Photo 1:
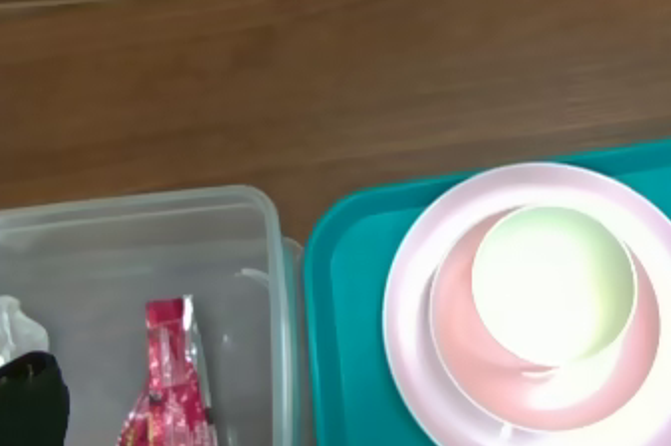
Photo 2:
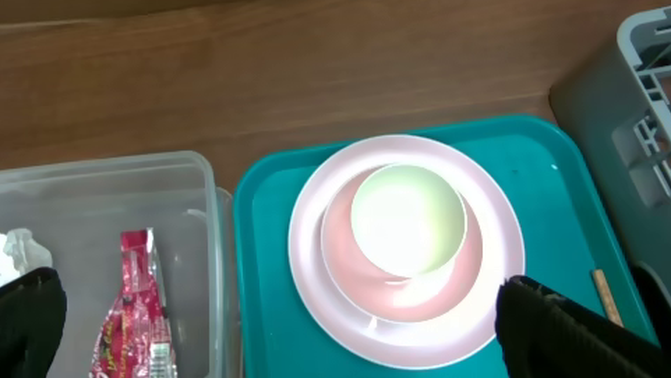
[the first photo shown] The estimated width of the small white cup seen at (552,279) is 7.4 centimeters.
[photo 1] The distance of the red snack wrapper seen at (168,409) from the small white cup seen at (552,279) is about 22.8 centimeters.
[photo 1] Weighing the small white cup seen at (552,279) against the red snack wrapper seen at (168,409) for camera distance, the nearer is the small white cup.
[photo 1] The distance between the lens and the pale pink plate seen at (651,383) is 34.9 centimeters.
